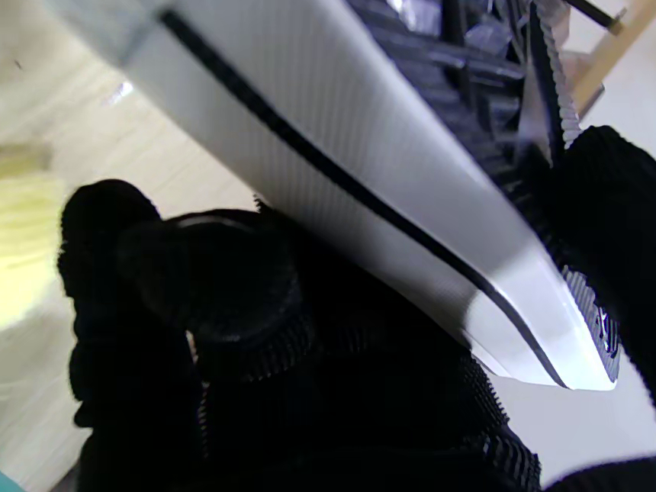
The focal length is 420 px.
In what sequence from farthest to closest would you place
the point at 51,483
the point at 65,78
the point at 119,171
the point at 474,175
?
1. the point at 51,483
2. the point at 119,171
3. the point at 65,78
4. the point at 474,175

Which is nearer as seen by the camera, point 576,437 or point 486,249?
point 486,249

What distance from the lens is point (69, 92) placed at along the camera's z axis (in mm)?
148

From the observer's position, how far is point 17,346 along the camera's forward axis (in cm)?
22.4

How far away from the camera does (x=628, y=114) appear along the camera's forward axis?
58.4 cm

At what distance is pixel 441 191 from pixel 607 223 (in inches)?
1.26

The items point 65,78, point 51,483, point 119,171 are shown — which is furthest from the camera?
point 51,483

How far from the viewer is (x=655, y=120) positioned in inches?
22.79

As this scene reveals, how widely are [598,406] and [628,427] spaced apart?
3.9cm

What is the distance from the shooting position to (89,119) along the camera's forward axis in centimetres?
16.3

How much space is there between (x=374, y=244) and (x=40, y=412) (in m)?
0.330

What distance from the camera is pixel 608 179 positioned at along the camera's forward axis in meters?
0.070

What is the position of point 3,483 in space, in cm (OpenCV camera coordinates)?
(-16.2, 11.8, 21.7)

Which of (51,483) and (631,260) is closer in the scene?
(631,260)

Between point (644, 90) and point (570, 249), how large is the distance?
2.357 feet

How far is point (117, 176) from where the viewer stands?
199 millimetres

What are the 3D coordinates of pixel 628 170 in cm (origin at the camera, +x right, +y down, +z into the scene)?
(5.2, -1.3, 6.9)

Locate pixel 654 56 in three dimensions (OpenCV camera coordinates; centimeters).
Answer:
(50.9, -29.7, 61.3)

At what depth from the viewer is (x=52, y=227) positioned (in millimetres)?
186

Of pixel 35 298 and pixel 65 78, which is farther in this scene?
pixel 35 298

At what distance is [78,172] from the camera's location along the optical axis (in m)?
0.177

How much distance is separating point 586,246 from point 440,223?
0.029 metres

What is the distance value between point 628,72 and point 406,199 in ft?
2.471
